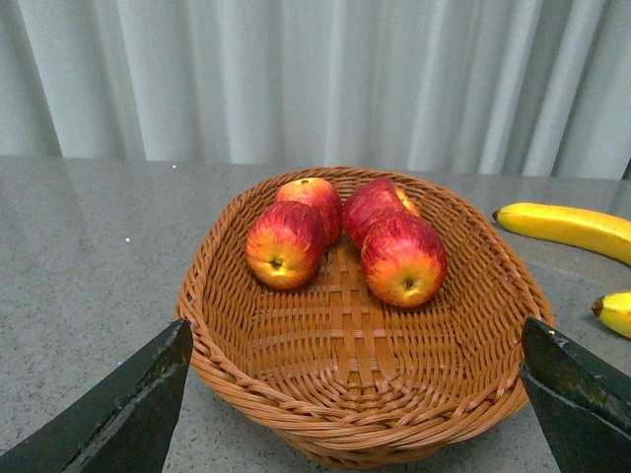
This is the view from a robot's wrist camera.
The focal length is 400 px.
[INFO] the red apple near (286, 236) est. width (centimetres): 6.2
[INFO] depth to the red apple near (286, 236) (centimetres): 30.0
